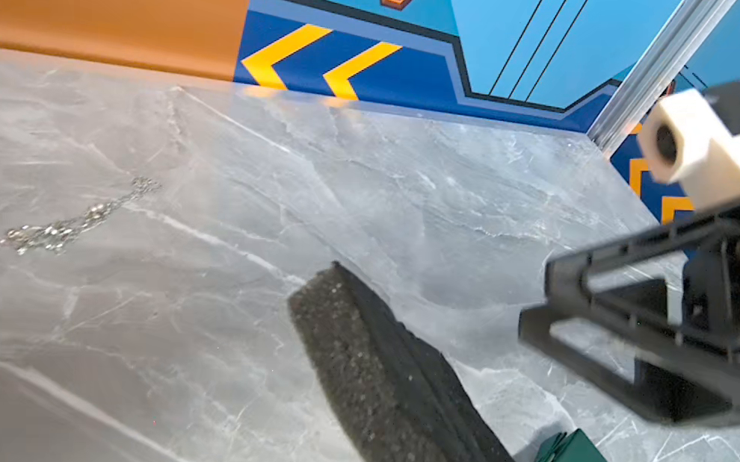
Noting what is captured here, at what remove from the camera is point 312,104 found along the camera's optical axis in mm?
519

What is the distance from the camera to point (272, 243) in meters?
0.38

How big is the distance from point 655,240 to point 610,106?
69.4cm

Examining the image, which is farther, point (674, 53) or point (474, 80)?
point (674, 53)

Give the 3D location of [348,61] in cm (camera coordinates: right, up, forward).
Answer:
(-1.7, 16.9, 55.7)

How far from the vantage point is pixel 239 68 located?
0.52m

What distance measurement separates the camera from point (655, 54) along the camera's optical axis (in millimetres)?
703

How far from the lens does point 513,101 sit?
2.266ft

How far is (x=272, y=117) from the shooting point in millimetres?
479

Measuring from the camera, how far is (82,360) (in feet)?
0.94

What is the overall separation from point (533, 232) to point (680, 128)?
1.026 feet

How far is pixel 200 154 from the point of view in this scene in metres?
0.42

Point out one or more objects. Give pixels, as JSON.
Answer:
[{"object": "thin silver necklace", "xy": [75, 223]}]

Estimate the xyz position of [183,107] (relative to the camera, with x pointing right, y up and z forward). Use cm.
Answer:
(-14.3, 9.2, 44.4)

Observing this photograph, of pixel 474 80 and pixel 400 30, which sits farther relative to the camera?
pixel 474 80

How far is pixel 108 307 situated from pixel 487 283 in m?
0.28

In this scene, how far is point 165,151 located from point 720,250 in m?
0.37
